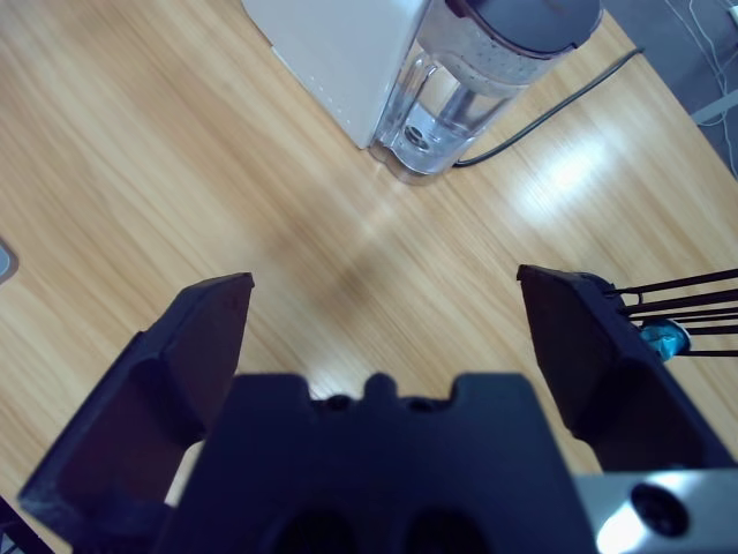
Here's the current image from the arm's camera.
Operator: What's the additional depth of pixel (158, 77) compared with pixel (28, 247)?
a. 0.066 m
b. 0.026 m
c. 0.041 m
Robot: c. 0.041 m
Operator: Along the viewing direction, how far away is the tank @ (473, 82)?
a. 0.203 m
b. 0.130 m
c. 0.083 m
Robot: a. 0.203 m
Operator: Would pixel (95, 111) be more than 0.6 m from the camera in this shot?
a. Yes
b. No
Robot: b. No
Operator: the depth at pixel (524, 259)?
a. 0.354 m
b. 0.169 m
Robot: a. 0.354 m
